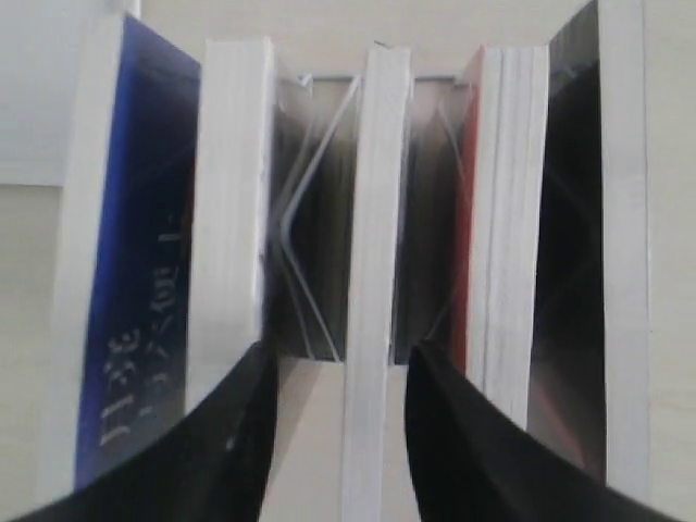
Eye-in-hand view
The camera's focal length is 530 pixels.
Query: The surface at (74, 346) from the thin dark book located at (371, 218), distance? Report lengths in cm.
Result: 8.8 centimeters
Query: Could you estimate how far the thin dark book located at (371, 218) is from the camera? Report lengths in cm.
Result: 13.8 centimeters
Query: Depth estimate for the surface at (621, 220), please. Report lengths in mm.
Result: 132 millimeters
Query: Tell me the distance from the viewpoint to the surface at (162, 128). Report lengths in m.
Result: 0.174 meters
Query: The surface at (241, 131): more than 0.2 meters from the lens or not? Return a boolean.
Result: false
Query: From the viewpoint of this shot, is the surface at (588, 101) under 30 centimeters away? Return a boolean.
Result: true
